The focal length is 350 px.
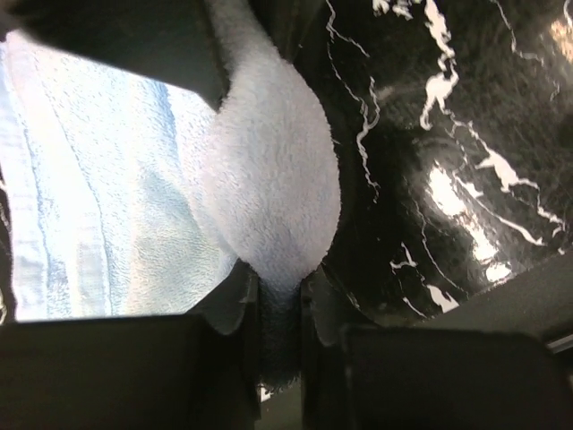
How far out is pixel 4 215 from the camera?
202mm

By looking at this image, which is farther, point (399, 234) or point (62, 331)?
point (399, 234)

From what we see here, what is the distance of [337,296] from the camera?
0.097 metres

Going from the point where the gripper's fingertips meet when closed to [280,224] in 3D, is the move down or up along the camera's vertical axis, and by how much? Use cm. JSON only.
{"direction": "up", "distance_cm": 1.7}

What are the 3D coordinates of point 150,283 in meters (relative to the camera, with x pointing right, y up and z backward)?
(-0.066, -0.032, -0.168)

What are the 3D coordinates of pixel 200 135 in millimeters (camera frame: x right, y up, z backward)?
(-30, 29, -121)

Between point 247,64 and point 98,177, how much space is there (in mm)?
109

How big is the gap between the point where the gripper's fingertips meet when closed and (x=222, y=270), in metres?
0.028

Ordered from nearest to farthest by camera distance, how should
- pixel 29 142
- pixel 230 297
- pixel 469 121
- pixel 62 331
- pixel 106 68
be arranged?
pixel 62 331
pixel 230 297
pixel 469 121
pixel 106 68
pixel 29 142

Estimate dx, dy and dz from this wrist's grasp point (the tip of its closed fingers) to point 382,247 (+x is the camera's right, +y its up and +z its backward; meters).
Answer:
(0.043, 0.007, 0.000)

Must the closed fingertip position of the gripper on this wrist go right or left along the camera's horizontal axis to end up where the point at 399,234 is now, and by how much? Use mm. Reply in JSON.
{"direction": "right", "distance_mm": 49}

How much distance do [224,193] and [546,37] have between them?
0.126 meters

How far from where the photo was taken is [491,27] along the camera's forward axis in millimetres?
126

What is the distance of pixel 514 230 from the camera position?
0.135 metres

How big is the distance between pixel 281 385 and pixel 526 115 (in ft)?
0.435

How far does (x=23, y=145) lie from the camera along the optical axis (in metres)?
0.184

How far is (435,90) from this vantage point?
13.5 cm

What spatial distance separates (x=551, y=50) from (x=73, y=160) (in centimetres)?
20.9

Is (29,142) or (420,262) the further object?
(29,142)

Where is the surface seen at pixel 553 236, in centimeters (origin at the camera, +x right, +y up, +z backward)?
(10.2, -0.7, -13.2)

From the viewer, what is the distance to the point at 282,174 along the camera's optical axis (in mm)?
103

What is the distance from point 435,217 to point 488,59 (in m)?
0.062

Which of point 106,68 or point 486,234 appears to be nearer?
point 486,234

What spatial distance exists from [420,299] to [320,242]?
6.4 centimetres

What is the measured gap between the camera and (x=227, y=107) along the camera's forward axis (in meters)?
0.102

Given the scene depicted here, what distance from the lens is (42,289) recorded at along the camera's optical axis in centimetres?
18.4

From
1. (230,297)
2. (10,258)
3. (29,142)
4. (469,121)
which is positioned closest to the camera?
(230,297)
